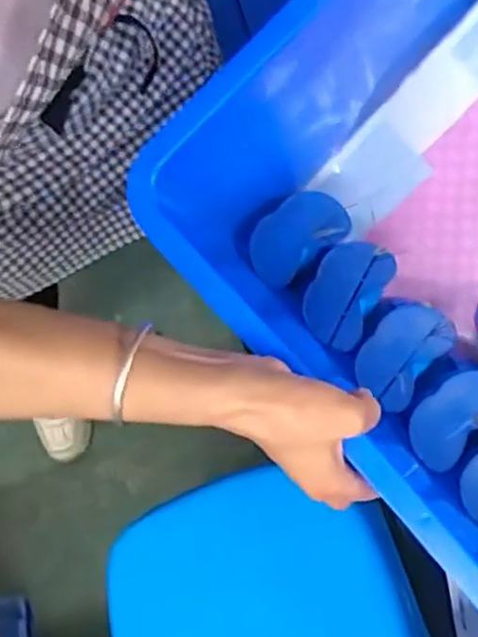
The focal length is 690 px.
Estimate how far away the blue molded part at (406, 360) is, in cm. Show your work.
Edge pixels: (438, 309), (372, 395)
Physical size: about 9.4 cm
Apparent size = sqrt((438 - 372)^2 + (395 - 309)^2) = 108 px
Depth = focal length * physical size / apparent size = 690 * 9.4 / 108 = 60.1 cm
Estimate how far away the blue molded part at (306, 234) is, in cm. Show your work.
Edge pixels: (253, 270), (338, 202)
Physical size: about 10.1 cm
Apparent size = sqrt((338 - 253)^2 + (270 - 202)^2) = 109 px
Depth = focal length * physical size / apparent size = 690 * 10.1 / 109 = 63.9 cm
